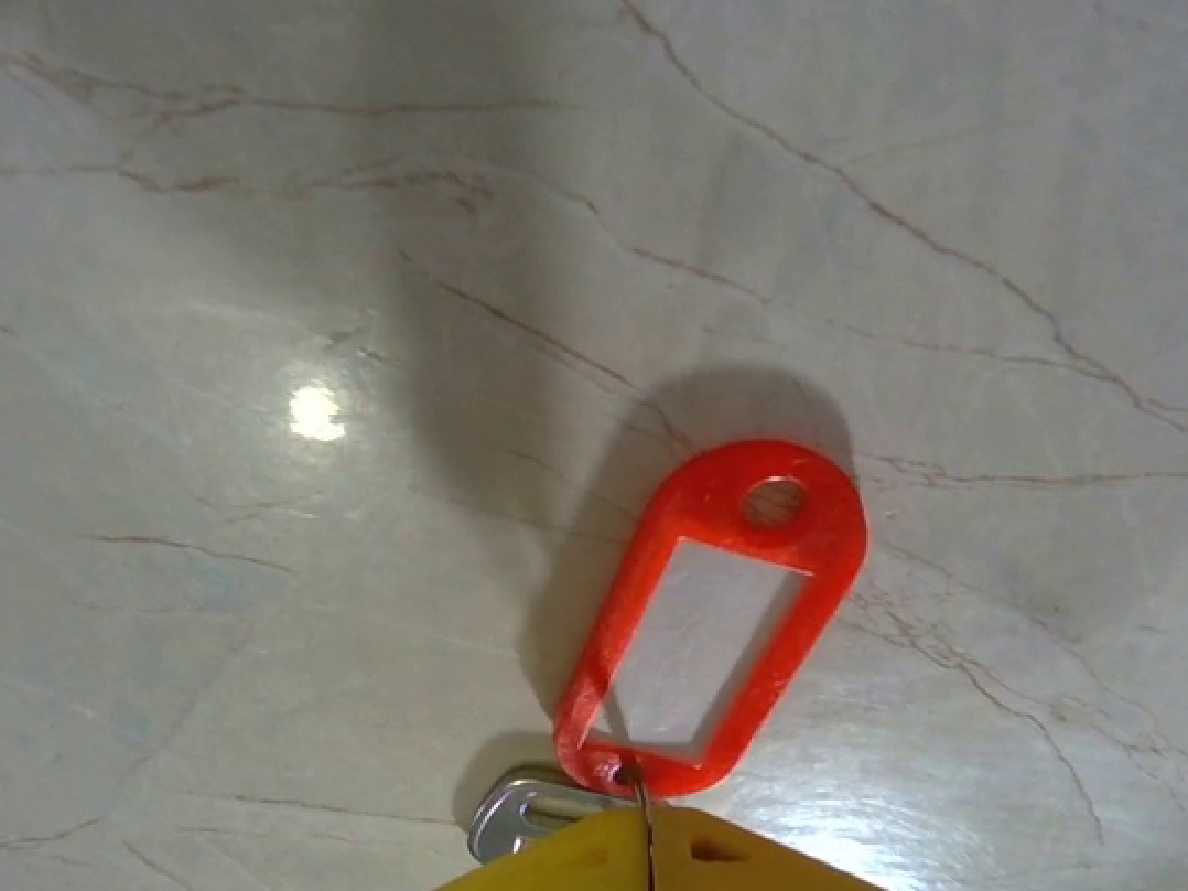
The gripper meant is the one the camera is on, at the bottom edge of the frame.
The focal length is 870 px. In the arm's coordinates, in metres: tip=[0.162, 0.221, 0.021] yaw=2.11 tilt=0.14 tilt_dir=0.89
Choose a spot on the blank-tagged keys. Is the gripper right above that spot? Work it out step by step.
Blank-tagged keys: at (702, 629)
Spot straight below the gripper: (643, 770)
Offset right in the image: about 0.007 m
Offset up in the image: about 0.021 m
Image right, in the arm's axes = (cos(yaw), sin(yaw)) = (cos(2.11), sin(2.11)) = (-0.513, 0.858)
Image up, in the arm's axes = (-sin(yaw), cos(yaw)) = (-0.858, -0.513)
Move = offset right * image right + offset up * image up = 0.007 * (-0.513, 0.858) + 0.021 * (-0.858, -0.513) = (-0.022, -0.005) m
New position = tip + move = (0.162, 0.221) + (-0.022, -0.005) = (0.140, 0.216) m
Length of the move = sqrt((-0.022)^2 + (-0.005)^2) = 0.023 m
Lined up (within 0.02 m)? 0.023 >= 0.02, so no
